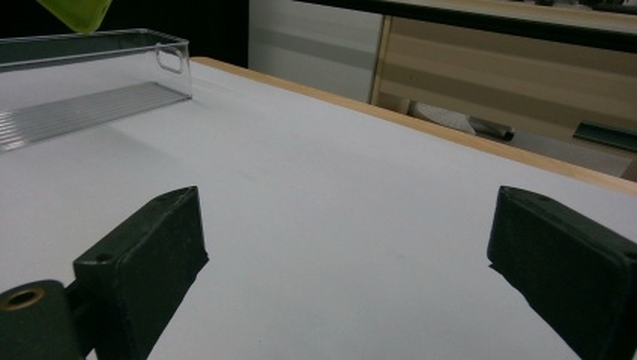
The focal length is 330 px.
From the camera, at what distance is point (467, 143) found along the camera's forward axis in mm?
440

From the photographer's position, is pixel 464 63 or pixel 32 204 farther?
pixel 464 63

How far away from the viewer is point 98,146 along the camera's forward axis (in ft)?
1.04

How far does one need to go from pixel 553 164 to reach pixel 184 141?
0.44 m

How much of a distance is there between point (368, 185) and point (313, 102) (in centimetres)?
20.7

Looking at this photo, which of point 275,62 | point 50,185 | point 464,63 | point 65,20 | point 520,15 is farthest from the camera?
point 275,62

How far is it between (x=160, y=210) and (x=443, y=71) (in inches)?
55.93

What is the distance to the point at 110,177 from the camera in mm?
275

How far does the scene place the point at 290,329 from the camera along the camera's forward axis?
0.17 m

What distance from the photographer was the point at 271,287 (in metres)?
0.20

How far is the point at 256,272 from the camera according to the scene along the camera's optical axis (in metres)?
0.20

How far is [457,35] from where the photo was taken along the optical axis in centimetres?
122.7

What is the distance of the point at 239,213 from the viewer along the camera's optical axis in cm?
25.1

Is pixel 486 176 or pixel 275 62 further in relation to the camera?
pixel 275 62

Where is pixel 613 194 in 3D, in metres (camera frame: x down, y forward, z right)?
(0.014, 0.319, 0.291)

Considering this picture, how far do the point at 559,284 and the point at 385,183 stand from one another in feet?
0.75

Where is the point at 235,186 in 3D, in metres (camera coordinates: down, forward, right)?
(0.006, 0.279, -0.071)

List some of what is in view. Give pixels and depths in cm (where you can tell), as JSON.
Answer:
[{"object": "white table", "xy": [338, 173], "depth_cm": 31.1}, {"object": "lime-green phone case", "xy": [74, 12]}, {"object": "clear plastic bin", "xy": [90, 83]}]
